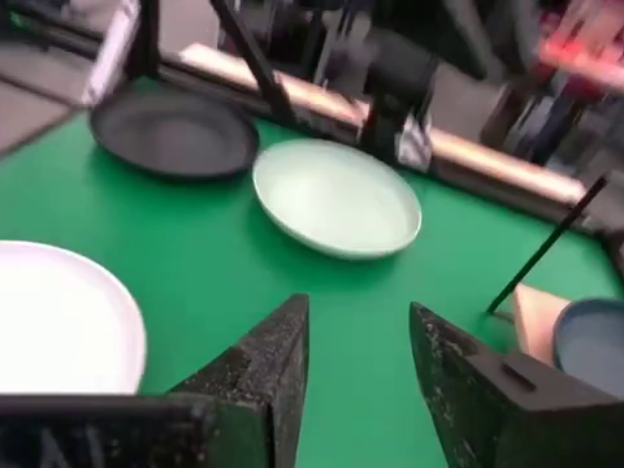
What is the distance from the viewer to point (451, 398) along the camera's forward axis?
7.8 cm

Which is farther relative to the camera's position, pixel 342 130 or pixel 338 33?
pixel 338 33

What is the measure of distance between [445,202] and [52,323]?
455 millimetres

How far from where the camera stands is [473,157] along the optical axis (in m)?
0.650

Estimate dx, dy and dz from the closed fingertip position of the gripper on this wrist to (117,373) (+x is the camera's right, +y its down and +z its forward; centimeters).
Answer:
(-13.5, 7.0, 15.7)

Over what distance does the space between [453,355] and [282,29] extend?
269.3 centimetres

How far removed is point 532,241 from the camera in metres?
0.543

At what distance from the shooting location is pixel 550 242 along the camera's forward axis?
14.89 inches

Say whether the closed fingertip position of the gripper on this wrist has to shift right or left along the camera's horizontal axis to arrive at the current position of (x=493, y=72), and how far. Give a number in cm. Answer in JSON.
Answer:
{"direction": "right", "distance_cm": 8.4}

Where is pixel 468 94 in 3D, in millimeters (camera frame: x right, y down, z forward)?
(1202, -1072, 3215)

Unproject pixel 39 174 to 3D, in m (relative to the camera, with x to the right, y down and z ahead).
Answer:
(-0.254, -0.055, 0.389)

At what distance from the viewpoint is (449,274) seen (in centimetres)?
44.6

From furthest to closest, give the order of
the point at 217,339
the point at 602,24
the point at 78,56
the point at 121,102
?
1. the point at 602,24
2. the point at 78,56
3. the point at 121,102
4. the point at 217,339

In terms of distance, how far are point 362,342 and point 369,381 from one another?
3.5cm

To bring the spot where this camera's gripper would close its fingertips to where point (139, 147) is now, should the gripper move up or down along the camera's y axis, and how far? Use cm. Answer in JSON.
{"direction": "up", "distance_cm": 11.3}

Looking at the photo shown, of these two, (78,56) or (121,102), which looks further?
(78,56)

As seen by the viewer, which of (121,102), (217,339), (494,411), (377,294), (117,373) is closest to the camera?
(494,411)

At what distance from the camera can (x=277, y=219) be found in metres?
0.409

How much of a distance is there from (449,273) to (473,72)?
26.6 centimetres

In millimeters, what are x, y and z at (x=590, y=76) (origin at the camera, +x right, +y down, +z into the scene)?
(1535, -869, 2292)

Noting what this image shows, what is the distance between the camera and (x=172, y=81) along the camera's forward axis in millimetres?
578

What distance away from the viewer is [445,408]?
81 millimetres

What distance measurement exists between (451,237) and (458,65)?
29.7cm

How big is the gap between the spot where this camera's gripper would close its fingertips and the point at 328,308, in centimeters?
26.3

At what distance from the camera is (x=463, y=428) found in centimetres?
7.4

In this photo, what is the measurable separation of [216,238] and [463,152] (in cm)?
43.5
